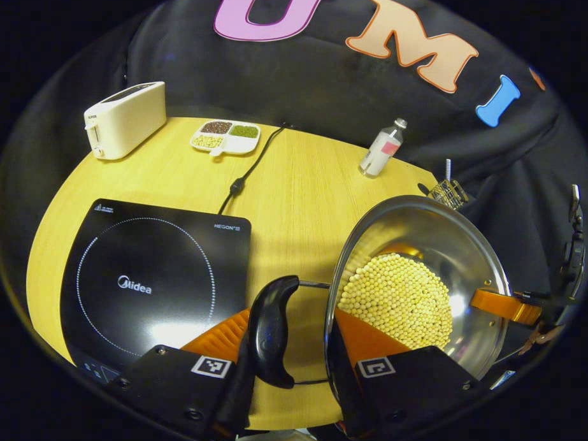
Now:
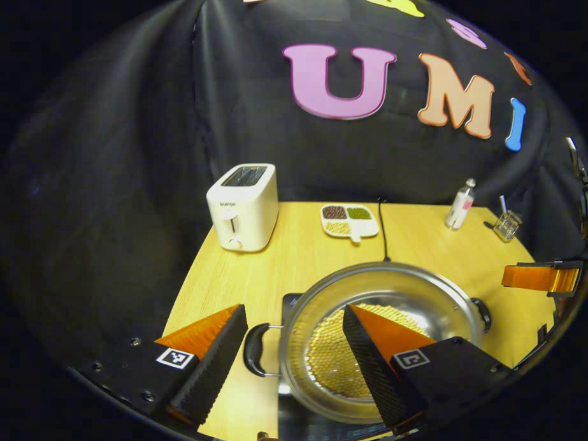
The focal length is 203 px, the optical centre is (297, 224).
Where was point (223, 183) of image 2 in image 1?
[110, 98]
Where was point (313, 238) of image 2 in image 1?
[175, 150]
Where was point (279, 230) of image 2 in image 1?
[150, 141]
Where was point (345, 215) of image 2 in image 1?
[227, 130]
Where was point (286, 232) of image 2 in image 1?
[155, 144]
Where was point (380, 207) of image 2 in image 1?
[279, 131]
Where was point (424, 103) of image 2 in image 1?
[359, 32]
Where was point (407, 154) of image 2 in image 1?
[328, 80]
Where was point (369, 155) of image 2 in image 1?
[279, 75]
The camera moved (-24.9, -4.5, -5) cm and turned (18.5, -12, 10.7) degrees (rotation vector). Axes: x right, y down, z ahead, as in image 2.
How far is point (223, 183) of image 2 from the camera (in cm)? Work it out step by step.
In image 1: (110, 98)
Lens distortion: too large to triangulate
Depth by eye ≈ 44.1 cm
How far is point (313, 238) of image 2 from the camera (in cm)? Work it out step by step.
In image 1: (175, 150)
Lens distortion: too large to triangulate
Depth by eye ≈ 51.3 cm
